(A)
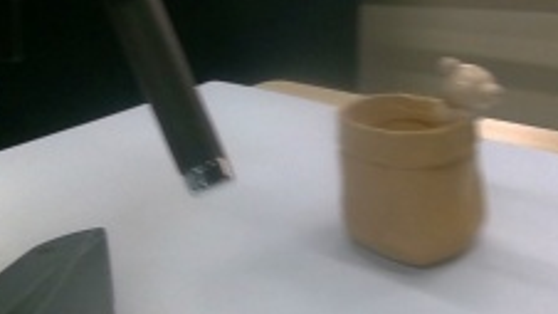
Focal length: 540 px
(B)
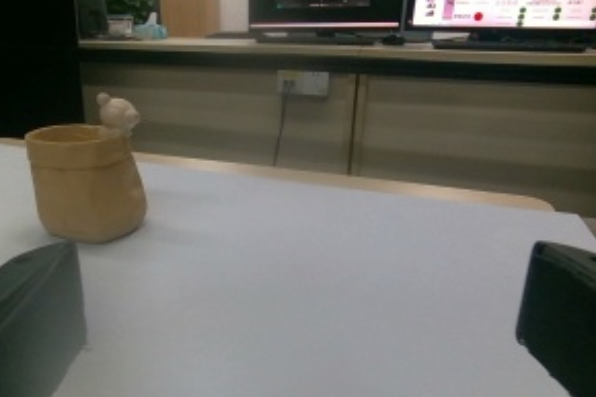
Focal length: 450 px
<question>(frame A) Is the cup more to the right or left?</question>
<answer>right</answer>
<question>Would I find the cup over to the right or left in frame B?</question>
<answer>left</answer>
